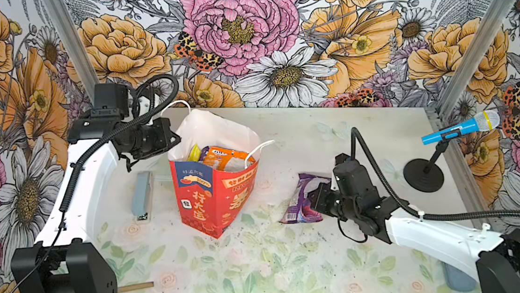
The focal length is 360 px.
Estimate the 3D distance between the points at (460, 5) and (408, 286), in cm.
76.5
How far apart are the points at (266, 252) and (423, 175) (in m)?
0.519
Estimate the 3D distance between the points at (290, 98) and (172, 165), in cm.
59.8
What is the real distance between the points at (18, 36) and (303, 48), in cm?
74.1
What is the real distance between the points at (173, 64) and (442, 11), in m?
0.809
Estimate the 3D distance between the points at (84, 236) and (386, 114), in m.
1.080
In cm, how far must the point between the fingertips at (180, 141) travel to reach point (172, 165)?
7.6
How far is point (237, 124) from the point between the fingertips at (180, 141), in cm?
13.8
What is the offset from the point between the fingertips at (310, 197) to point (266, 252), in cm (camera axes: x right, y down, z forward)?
-11.1, 14.5, 0.8
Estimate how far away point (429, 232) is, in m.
0.558
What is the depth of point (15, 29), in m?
0.821
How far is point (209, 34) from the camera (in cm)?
104.9
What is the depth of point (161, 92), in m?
1.224
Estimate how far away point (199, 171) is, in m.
0.788
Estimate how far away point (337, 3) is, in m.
0.986
